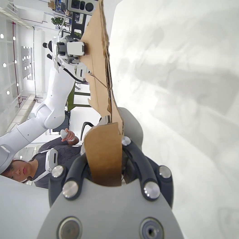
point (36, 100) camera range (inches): 230.4
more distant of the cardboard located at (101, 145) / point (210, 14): point (210, 14)
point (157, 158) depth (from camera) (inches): 12.7
